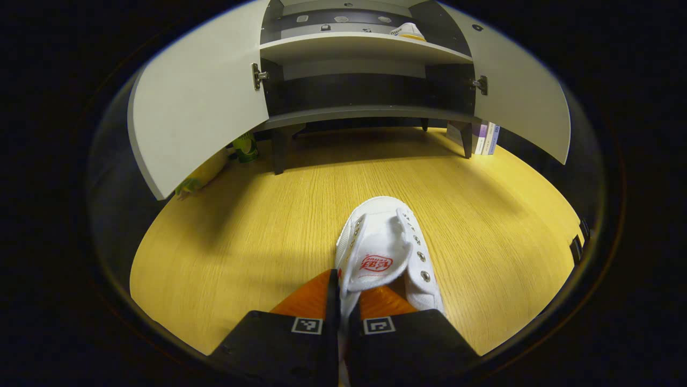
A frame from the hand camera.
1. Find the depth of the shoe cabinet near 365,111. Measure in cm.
26.2 centimeters.
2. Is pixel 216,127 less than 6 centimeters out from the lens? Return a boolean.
False
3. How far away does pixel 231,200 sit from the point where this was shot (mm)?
289 millimeters.
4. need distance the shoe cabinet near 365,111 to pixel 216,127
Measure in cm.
23.3 centimeters.
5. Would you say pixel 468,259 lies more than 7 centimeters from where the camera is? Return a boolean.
True
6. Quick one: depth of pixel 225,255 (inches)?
7.4 inches.
